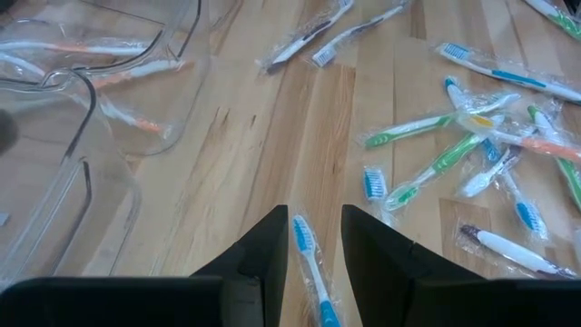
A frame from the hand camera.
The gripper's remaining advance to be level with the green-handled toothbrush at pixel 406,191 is 125 millimetres.
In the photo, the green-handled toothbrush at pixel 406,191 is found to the right of the gripper.
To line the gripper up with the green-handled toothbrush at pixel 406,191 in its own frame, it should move 83 millimetres to the right and 47 millimetres down.
